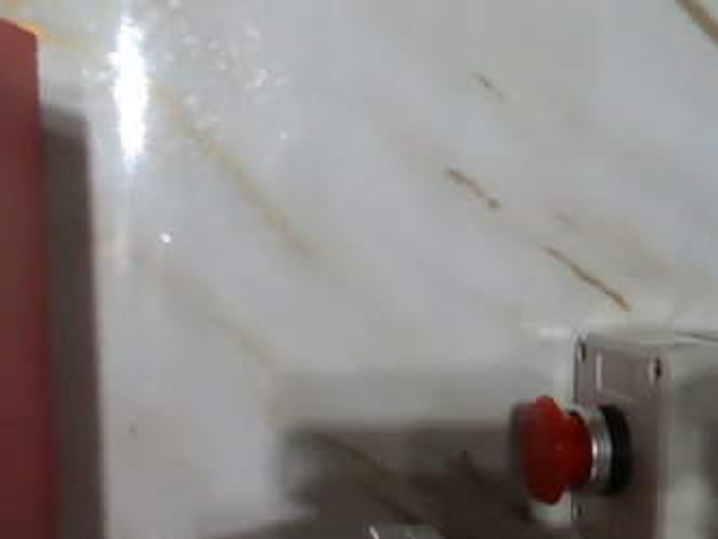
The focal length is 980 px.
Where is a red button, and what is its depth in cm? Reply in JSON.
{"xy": [554, 436], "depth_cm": 30.9}
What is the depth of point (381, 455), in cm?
35.7
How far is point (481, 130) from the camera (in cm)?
34.8
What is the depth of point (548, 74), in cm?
34.7
